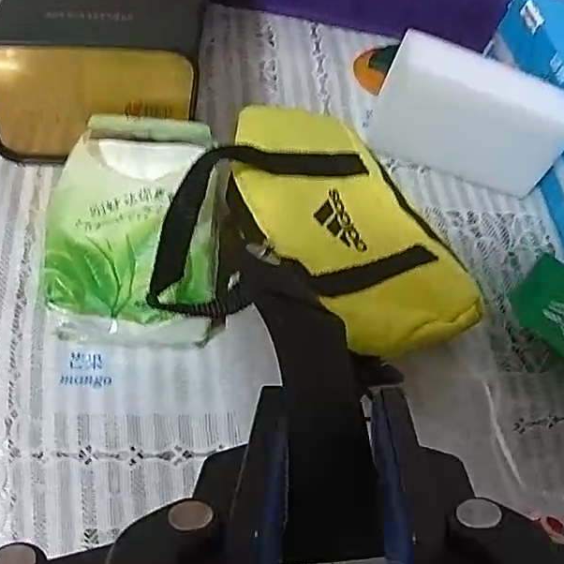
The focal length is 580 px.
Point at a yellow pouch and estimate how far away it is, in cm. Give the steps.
Position in the image: (310, 193)
Edges: (236, 134), (453, 334)
Size in pixels = √((453 - 236)² + (334 - 134)²) = 295 px
True size ≈ 10.2 cm
Depth = focal length · true size / size in pixels = 580 · 10.2 / 295 = 20.1 cm
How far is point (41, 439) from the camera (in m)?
0.157
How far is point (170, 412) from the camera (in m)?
0.173
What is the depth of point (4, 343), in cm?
16.8
